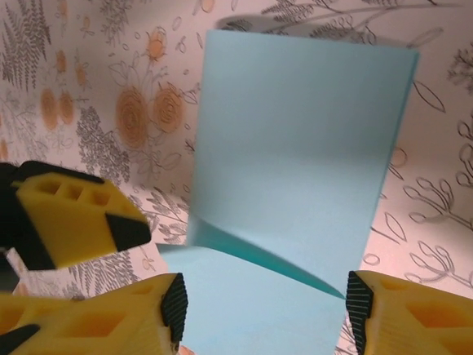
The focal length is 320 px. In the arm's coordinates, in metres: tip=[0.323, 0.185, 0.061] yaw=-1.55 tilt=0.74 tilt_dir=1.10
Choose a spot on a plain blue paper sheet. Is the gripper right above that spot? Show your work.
Plain blue paper sheet: at (302, 113)
Spot straight below the gripper: (340, 239)
Gap right in the picture ≈ -0.017 m
Gap up in the picture ≈ 0.052 m
Picture right, in the arm's axes = (cos(yaw), sin(yaw)) = (cos(-1.55), sin(-1.55)) = (0.021, -1.000)
Picture up, in the arm's axes = (-sin(yaw), cos(yaw)) = (1.000, 0.021)
Move = gap right · picture right + gap up · picture up = -0.017 · (0.021, -1.000) + 0.052 · (1.000, 0.021) = (0.052, 0.018) m
Goal = tip + move = (0.323, 0.185) + (0.052, 0.018) = (0.375, 0.203) m
Length of the move = √(0.052² + 0.018²) = 0.055 m
Lined up (within 0.02 m)? 0.055 ≥ 0.02, so no
